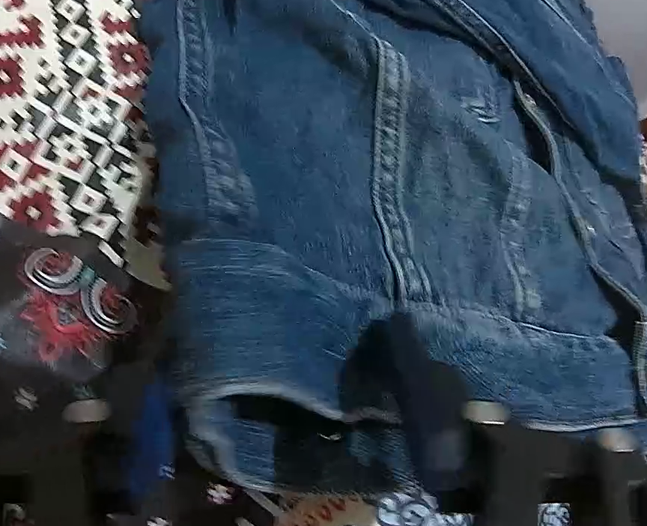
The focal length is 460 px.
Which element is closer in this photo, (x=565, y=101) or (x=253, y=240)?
(x=253, y=240)

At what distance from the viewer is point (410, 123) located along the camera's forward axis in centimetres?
18.0

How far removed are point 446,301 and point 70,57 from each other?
0.174 m

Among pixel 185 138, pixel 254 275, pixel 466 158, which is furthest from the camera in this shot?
pixel 466 158

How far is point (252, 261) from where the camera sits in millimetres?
117

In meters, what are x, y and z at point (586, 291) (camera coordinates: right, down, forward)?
(0.132, 0.018, 0.203)

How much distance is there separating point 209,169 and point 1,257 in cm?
7.7

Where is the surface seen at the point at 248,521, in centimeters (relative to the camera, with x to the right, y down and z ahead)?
(-1.8, 7.0, 10.8)

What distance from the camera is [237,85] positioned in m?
0.157

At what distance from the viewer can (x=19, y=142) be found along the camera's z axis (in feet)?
0.454

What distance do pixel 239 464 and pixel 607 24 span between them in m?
2.229

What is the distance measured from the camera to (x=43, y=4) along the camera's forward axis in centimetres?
14.6

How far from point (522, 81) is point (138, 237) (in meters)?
0.260

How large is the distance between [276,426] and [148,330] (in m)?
0.059

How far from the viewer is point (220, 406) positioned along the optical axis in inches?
3.94

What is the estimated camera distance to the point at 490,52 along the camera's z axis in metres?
0.254

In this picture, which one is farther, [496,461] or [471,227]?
[471,227]

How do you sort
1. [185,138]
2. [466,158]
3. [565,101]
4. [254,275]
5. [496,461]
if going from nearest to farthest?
[496,461] → [254,275] → [185,138] → [466,158] → [565,101]

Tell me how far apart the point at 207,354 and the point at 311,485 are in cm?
4.3

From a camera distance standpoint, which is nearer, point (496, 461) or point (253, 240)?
point (496, 461)

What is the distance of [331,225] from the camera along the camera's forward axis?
0.149m

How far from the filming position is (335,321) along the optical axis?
4.65 inches

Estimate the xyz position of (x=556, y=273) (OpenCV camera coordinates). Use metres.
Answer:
(0.111, 0.007, 0.198)
